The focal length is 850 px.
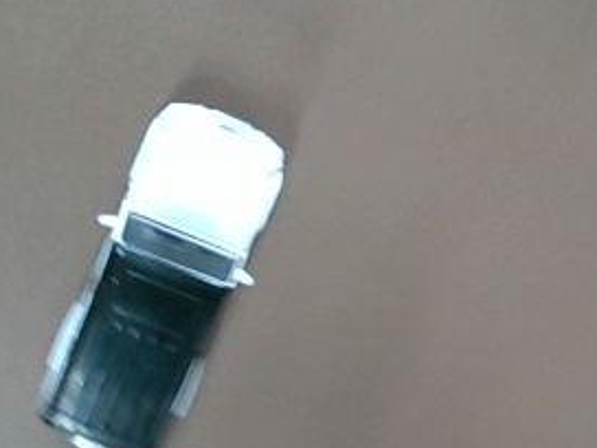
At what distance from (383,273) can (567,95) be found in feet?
0.333

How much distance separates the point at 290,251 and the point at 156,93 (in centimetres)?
8.0

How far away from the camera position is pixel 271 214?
33.7 centimetres

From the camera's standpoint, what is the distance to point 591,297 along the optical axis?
13.96 inches

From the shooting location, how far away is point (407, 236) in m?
0.343

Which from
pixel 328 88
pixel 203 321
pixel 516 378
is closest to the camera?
pixel 203 321

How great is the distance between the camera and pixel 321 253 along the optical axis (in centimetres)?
34.2

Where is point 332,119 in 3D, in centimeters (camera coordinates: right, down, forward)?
(1.3, -4.0, 33.2)

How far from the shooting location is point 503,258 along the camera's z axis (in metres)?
0.348

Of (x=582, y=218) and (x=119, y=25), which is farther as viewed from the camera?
(x=582, y=218)

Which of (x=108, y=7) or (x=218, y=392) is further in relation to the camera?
(x=218, y=392)

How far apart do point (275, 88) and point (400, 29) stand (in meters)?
0.053

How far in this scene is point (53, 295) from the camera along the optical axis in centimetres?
33.5

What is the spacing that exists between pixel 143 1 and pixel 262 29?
0.044 m

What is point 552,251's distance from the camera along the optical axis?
34.9 centimetres

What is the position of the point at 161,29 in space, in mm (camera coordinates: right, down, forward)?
(-50, -71, 321)

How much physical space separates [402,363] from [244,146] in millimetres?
114

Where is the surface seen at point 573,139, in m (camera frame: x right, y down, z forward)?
(0.111, -0.034, 0.341)

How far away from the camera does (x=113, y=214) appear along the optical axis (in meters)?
0.332

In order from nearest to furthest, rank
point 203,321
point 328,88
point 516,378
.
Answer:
point 203,321 → point 328,88 → point 516,378

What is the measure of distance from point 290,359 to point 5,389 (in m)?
0.115

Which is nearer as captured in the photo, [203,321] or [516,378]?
[203,321]

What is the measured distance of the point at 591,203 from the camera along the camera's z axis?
0.347m
